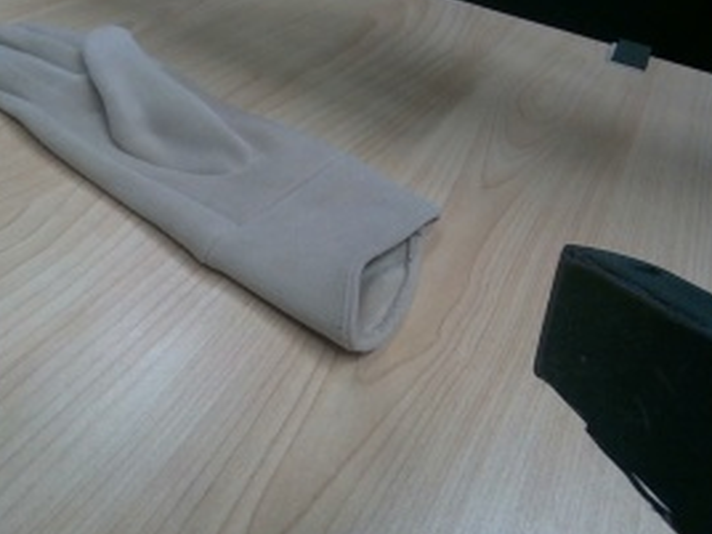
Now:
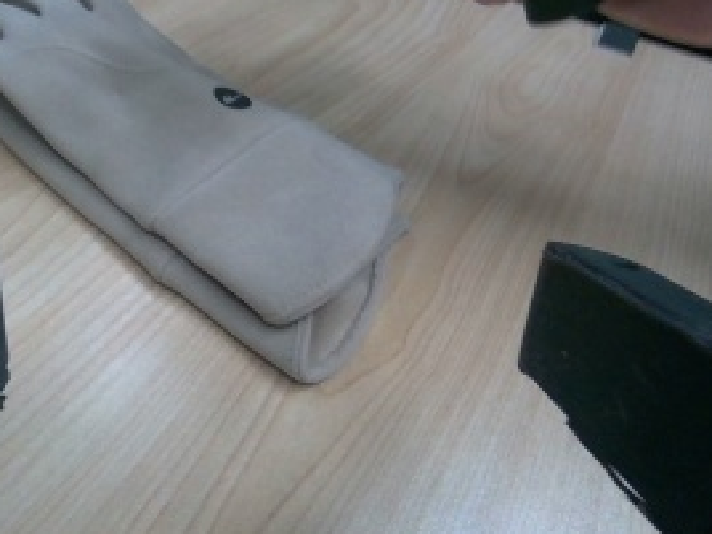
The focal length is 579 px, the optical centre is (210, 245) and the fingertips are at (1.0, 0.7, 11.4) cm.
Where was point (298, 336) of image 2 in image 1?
[346, 306]
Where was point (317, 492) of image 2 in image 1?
[360, 475]
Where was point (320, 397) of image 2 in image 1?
[357, 384]
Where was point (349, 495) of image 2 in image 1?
[392, 479]
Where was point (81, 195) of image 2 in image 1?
[122, 189]
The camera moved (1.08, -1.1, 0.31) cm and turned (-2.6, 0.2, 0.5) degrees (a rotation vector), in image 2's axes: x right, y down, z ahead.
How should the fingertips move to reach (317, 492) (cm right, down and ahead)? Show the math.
In image 1: (360, 475)
Lens distortion: small
With the camera's turn undone = (360, 475) rotated by (2.6, -0.2, -0.5) degrees = (357, 444)
Disparity in y = 444 − 492 = -48 px
Pixels from centre = 444 − 245 = 199 px
Depth = (focal length × move down − pixels from centre × move ahead) / disparity = (579 × (-1.1) − 199 × 0.31) / (-48) = (-636.9 − 61.69) / (-48) = -698.59 / (-48) = 14.6 cm
Right of the camera = (x − centre x) × depth / focal length = (317 − 210) × 14.6 / 579 = 2.7 cm
Down from the camera = (y − centre y) × depth / focal length = (492 − 245) × 14.6 / 579 = 6.2 cm
Offset = (right, down, depth) − fingertips = (2.7, 6.2, 14.6) − (1.0, 0.7, 11.4) = (1.7, 5.5, 3.2) cm
Between the fingers? no
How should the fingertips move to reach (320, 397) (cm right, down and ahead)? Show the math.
In image 1: (357, 384)
Lens distortion: small
With the camera's turn undone = (357, 384) rotated by (2.6, -0.2, -0.5) degrees = (355, 355)
Disparity in y = 355 − 397 = -42 px
Pixels from centre = 355 − 245 = 110 px
Depth = (focal length × move down − pixels from centre × move ahead) / disparity = (579 × (-1.1) − 110 × 0.31) / (-42) = (-636.9 − 34.1) / (-42) = -671 / (-42) = 16.0 cm
Right of the camera = (x − centre x) × depth / focal length = (320 − 210) × 16.0 / 579 = 3.0 cm
Down from the camera = (y − centre y) × depth / focal length = (397 − 245) × 16.0 / 579 = 4.2 cm
Offset = (right, down, depth) − fingertips = (3.0, 4.2, 16.0) − (1.0, 0.7, 11.4) = (2.0, 3.5, 4.6) cm
Between the fingers? no
